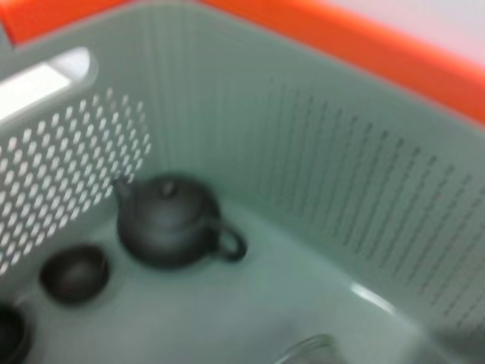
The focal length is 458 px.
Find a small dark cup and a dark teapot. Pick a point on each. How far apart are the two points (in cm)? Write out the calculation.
Small dark cup: pixel (74, 273), depth: about 35.0 cm
Dark teapot: pixel (170, 220), depth: about 33.8 cm
Gap across the image: about 8.5 cm
Depth gap = 35.0 - 33.8 = 1.2 cm
Total distance = sqrt(gap across the image^2 + depth gap^2) = sqrt(8.5^2 + 1.2^2) = 8.6 cm
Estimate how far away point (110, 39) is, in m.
0.299
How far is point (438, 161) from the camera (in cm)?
25.7
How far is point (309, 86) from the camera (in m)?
0.284
